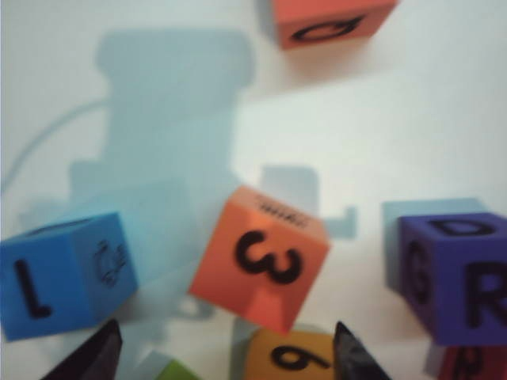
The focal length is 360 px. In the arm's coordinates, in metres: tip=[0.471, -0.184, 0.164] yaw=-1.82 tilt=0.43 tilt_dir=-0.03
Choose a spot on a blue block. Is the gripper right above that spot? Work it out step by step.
Blue block: pixel (453, 263)
Going straight down, the gripper lands at: (255, 263)
Error right in the picture ≈ 0.086 m
Error up in the picture ≈ 0.003 m
Picture right, in the arm's axes = (cos(yaw), sin(yaw)) = (cos(-1.82), sin(-1.82)) = (-0.247, -0.969)
Picture up, in the arm's axes = (-sin(yaw), cos(yaw)) = (0.969, -0.247)
Move = error right · picture right + error up · picture up = 0.086 · (-0.247, -0.969) + 0.003 · (0.969, -0.247) = (-0.018, -0.084) m
New position = tip + move = (0.471, -0.184) + (-0.018, -0.084) = (0.453, -0.268) m
Length of the move = √((-0.018)² + (-0.084)²) = 0.086 m
Lined up (within 0.02 m)? 0.086 ≥ 0.02, so no
